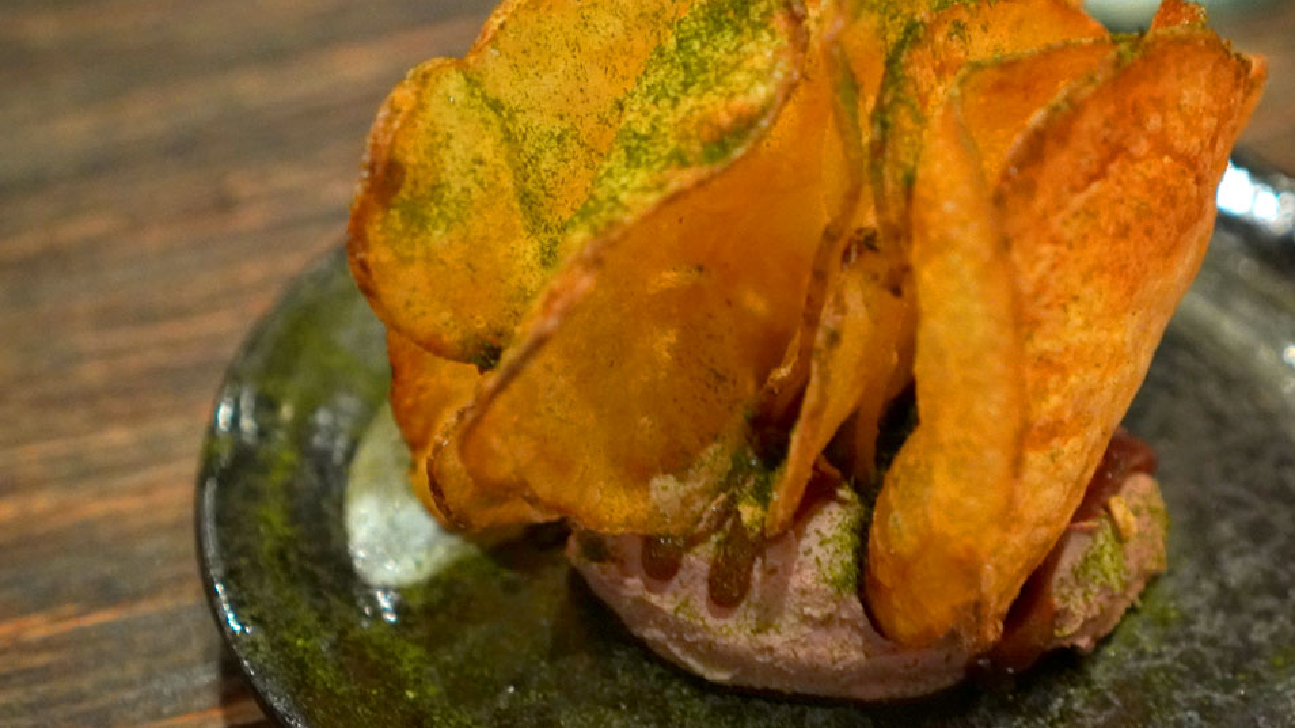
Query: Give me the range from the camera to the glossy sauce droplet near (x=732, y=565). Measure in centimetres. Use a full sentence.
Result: The depth of the glossy sauce droplet near (x=732, y=565) is 20.9 centimetres.
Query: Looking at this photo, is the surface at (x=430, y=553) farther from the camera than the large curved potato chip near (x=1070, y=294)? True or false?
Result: True
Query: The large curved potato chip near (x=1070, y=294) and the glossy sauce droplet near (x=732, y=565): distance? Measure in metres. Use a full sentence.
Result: The real-world distance between the large curved potato chip near (x=1070, y=294) and the glossy sauce droplet near (x=732, y=565) is approximately 0.045 metres.
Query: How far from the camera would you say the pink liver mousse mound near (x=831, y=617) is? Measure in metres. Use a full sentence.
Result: The pink liver mousse mound near (x=831, y=617) is at a depth of 0.208 metres.
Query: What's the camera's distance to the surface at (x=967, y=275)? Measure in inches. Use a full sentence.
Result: The estimated depth of the surface at (x=967, y=275) from the camera is 7.1 inches.
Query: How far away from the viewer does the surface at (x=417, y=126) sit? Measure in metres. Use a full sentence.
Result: The depth of the surface at (x=417, y=126) is 0.199 metres.
